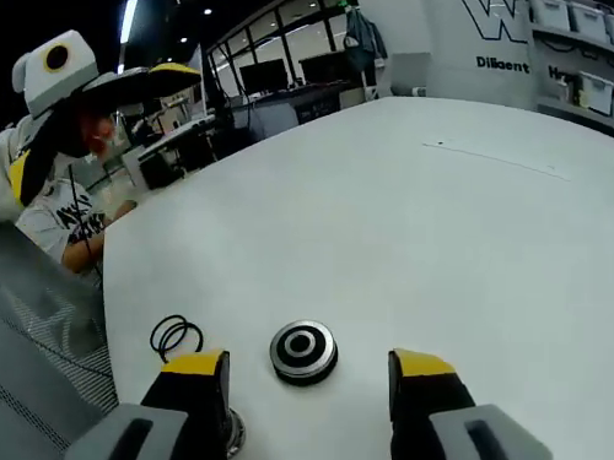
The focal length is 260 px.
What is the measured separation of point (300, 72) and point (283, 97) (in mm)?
2098

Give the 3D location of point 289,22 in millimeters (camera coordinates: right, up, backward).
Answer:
(-267, 3350, -3197)

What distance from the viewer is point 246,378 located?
0.154 m

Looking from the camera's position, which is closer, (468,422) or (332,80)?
(468,422)

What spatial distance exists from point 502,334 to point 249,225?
0.966 ft

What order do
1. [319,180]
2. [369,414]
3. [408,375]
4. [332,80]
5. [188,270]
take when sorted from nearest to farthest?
[408,375] < [369,414] < [188,270] < [319,180] < [332,80]

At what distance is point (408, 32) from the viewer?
171.7 cm

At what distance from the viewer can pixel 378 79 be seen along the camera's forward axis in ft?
7.144

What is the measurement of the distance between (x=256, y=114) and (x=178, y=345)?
2.424 meters

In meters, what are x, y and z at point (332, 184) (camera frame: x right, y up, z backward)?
(0.036, 0.065, -0.367)

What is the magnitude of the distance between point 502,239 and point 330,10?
398.4cm

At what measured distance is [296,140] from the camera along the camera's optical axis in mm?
624

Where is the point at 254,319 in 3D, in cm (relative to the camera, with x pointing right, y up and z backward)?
(-4.2, -7.2, -19.7)

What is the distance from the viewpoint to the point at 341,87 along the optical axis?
2.154 metres

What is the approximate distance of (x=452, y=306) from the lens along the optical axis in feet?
0.536

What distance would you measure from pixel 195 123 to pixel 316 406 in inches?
30.16

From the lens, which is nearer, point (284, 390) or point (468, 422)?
point (468, 422)

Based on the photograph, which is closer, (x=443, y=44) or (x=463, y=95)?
(x=463, y=95)

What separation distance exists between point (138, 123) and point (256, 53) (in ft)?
8.315

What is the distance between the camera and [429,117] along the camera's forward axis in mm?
609

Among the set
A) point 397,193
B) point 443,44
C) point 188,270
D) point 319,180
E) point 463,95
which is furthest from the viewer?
point 443,44

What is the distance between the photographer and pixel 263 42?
146.64 inches

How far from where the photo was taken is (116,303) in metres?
0.247
